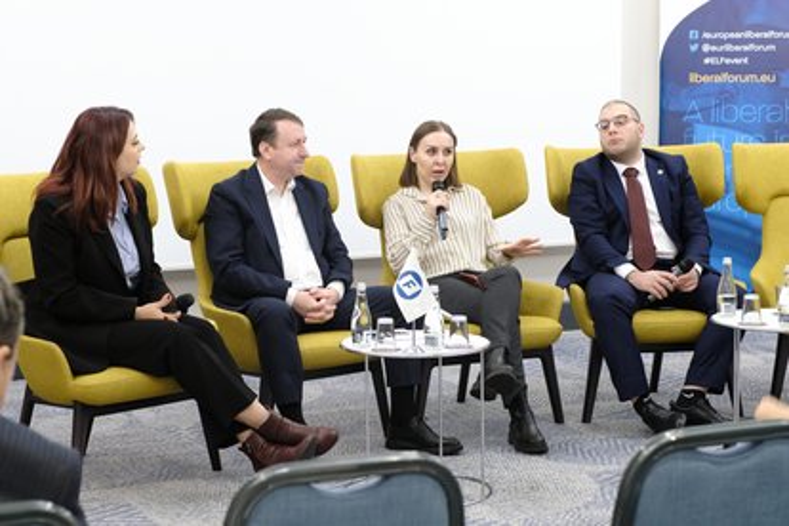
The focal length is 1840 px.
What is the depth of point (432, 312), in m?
5.878
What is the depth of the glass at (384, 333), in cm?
590.0
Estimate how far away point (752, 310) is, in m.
6.327
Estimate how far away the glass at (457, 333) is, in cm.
594.1
